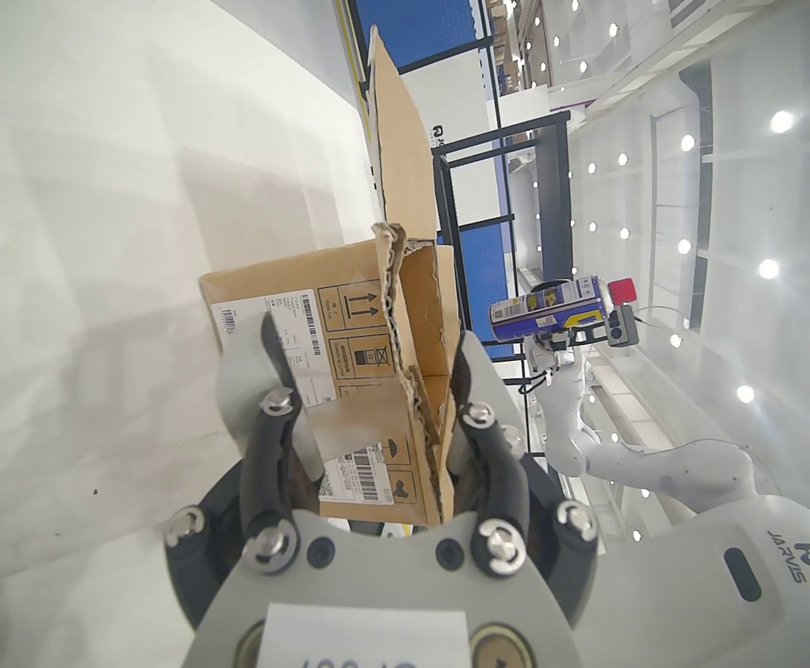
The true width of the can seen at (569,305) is 63 mm.
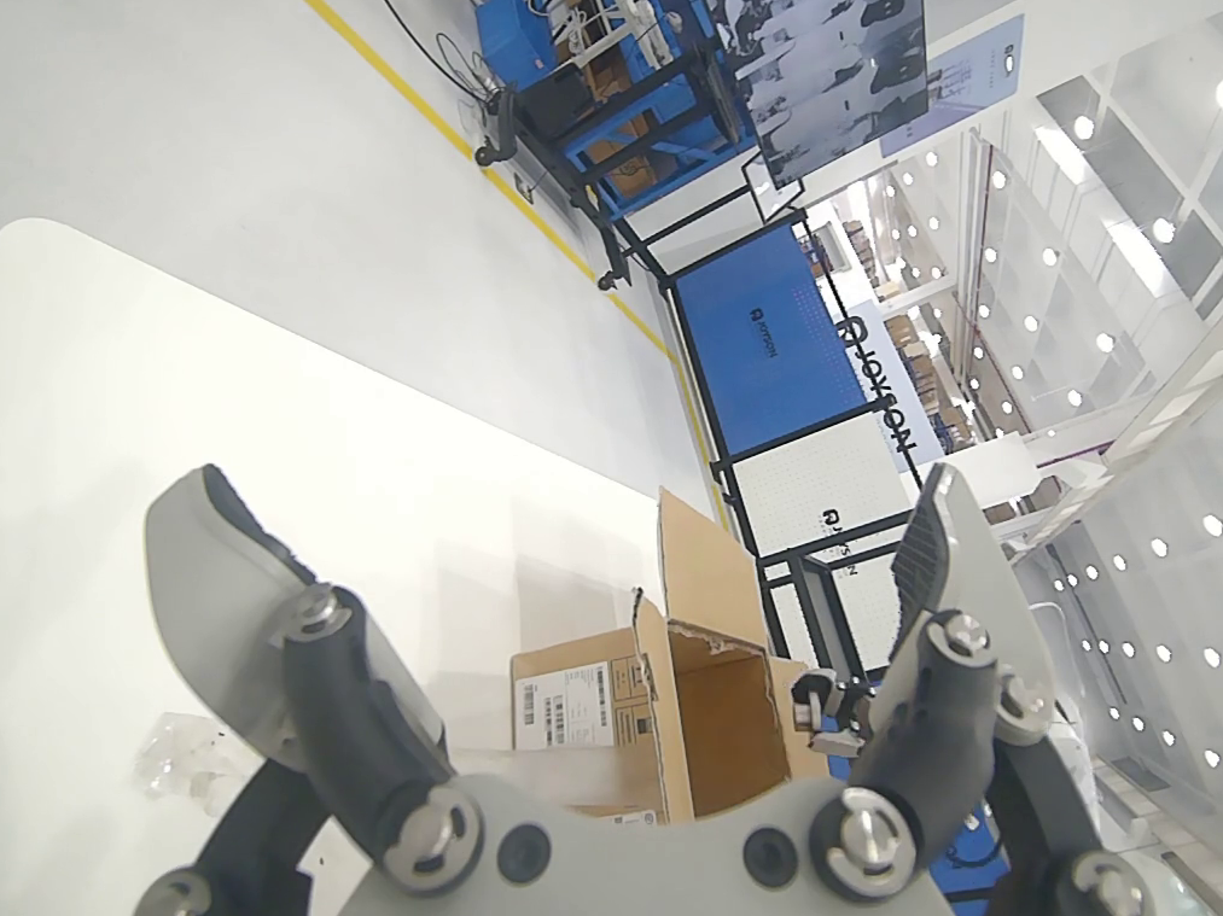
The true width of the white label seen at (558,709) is 58 mm.
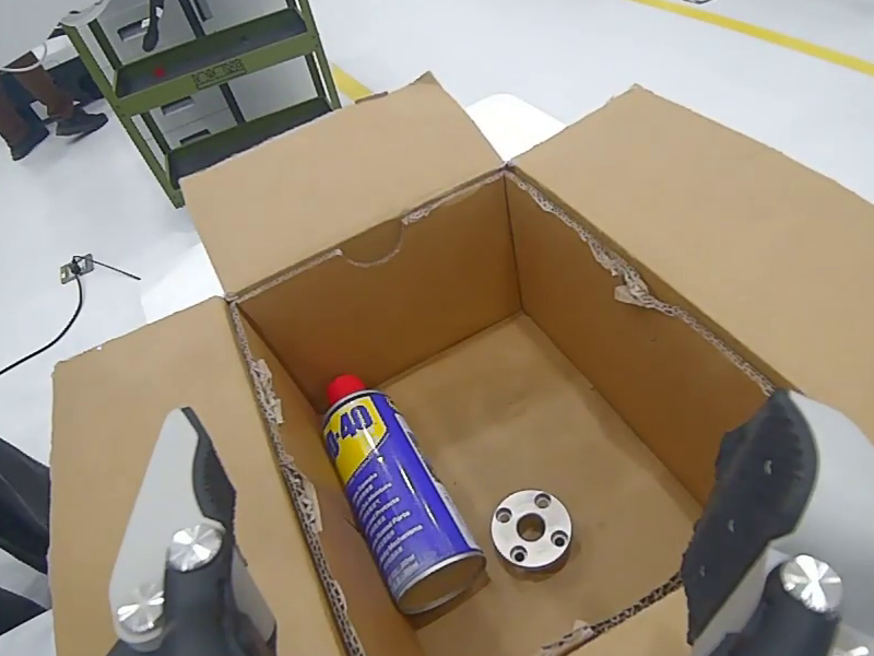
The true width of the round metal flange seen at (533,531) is 57 mm.
